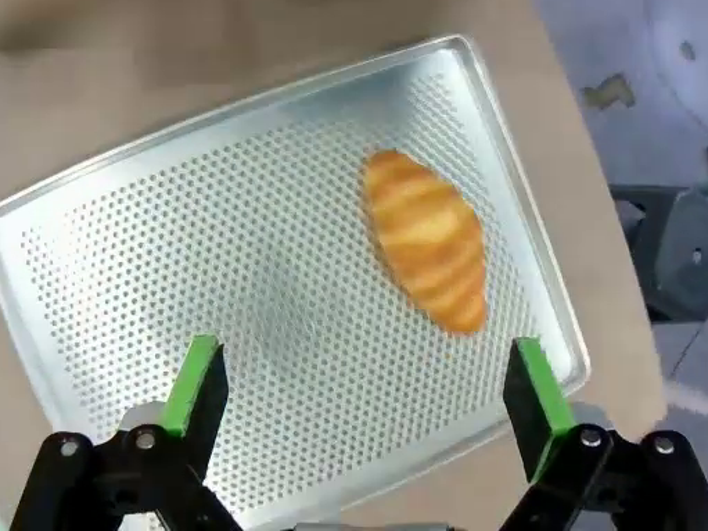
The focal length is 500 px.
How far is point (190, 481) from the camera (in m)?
0.079
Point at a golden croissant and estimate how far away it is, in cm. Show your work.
Position in the image: (428, 233)
Edge pixels: (396, 151), (468, 331)
Apparent size = sqrt((468 - 396)^2 + (331 - 151)^2) = 194 px
Real size ≈ 13.4 cm
Depth = focal length * real size / apparent size = 500 * 13.4 / 194 = 34.5 cm
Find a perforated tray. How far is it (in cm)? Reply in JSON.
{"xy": [222, 225], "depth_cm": 34.3}
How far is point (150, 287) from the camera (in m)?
0.330
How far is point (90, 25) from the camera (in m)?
0.334
